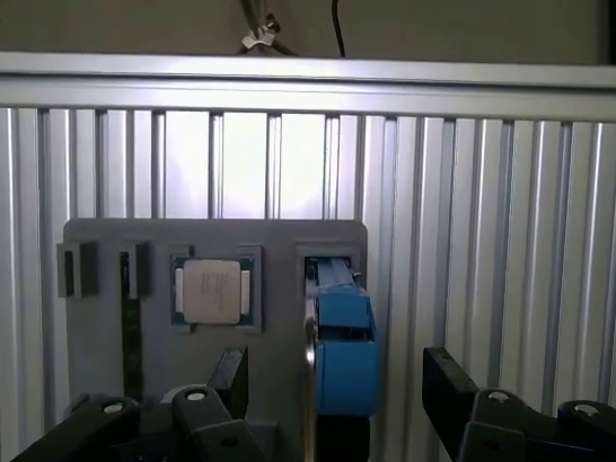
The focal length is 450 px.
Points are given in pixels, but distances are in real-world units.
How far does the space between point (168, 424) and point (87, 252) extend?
0.218 meters

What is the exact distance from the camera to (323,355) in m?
0.152

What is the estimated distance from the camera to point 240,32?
1.041 metres

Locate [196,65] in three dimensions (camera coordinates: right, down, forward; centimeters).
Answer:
(-7.4, -11.1, 29.6)

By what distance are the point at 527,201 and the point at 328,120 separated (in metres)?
0.147

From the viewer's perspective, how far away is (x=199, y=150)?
302 mm

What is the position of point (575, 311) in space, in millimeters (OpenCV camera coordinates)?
(188, 57, 313)

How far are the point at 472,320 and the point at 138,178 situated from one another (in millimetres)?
252

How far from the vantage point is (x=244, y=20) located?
1043 mm

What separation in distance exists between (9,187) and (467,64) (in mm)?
324

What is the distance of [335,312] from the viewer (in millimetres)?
149

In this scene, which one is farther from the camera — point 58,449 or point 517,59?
point 517,59

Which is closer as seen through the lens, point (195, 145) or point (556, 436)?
point (556, 436)

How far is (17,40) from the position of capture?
41.38 inches

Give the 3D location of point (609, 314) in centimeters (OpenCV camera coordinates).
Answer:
(21.3, 5.9, 31.4)

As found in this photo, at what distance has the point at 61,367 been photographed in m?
0.314

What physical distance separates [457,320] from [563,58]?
1.028m

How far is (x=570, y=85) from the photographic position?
0.981 feet

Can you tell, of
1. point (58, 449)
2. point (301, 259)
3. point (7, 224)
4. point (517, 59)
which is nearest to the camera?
point (58, 449)

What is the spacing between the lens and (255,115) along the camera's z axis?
0.300m

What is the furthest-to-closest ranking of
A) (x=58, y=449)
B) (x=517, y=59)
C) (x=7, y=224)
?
(x=517, y=59) > (x=7, y=224) > (x=58, y=449)

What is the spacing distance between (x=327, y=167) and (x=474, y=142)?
10.1 centimetres

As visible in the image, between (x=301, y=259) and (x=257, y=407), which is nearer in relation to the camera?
(x=301, y=259)
